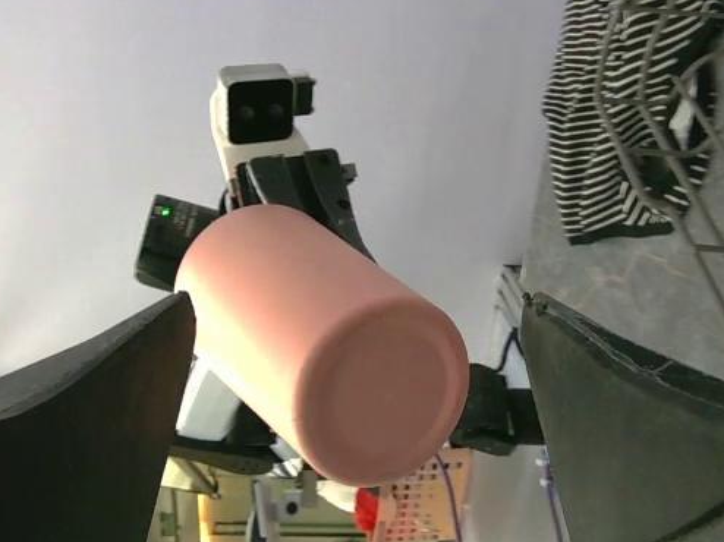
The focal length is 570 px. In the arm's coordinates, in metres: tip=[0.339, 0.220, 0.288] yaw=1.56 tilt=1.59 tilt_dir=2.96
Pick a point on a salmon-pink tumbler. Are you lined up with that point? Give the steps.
Salmon-pink tumbler: pixel (353, 366)
Spot straight below the gripper: right of the image
Error right in the image: about -0.025 m
Error up in the image: about 0.001 m
Image right, in the arm's axes = (cos(yaw), sin(yaw)) = (cos(1.56), sin(1.56)) = (0.011, 1.000)
Image up, in the arm's axes = (-sin(yaw), cos(yaw)) = (-1.000, 0.011)
Move = error right * image right + error up * image up = -0.025 * (0.011, 1.000) + 0.001 * (-1.000, 0.011) = (-0.001, -0.025) m
Goal = tip + move = (0.339, 0.220) + (-0.001, -0.025) = (0.338, 0.195) m
Distance to move = sqrt((-0.001)^2 + (-0.025)^2) = 0.025 m
Lined up (within 0.02 m)? 0.025 >= 0.02, so no
